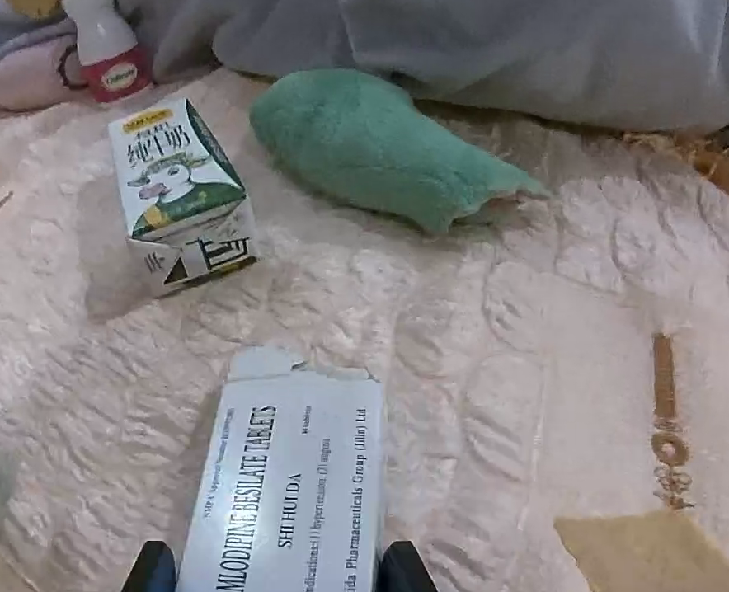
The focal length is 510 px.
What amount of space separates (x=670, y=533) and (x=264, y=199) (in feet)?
0.690

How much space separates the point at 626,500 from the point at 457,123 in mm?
207

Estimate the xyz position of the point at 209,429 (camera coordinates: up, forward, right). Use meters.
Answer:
(-0.041, 0.149, -0.048)

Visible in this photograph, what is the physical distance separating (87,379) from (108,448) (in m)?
0.035

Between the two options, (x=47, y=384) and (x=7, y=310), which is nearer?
(x=47, y=384)

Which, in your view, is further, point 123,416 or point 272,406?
point 123,416

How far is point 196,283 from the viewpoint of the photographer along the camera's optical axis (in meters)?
0.200

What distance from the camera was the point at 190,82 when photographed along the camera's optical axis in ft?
1.138

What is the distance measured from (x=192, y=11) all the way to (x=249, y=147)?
0.430ft

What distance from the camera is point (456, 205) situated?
0.187m

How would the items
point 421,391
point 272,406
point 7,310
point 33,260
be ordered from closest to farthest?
point 272,406 < point 421,391 < point 7,310 < point 33,260

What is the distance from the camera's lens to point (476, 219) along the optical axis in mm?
207

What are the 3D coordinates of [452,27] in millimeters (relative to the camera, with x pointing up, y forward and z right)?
(121, 203, 43)

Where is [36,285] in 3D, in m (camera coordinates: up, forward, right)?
(0.013, 0.210, -0.155)

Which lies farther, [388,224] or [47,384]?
[388,224]

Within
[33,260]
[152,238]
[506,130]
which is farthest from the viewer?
[506,130]

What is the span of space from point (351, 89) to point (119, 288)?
133mm

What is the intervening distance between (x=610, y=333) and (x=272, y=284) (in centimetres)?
12.6

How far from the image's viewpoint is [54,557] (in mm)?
115

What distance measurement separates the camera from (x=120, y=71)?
0.345m

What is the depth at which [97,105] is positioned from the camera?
352 millimetres

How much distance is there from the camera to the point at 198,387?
16.2 cm

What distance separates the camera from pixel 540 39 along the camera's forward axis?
196 mm
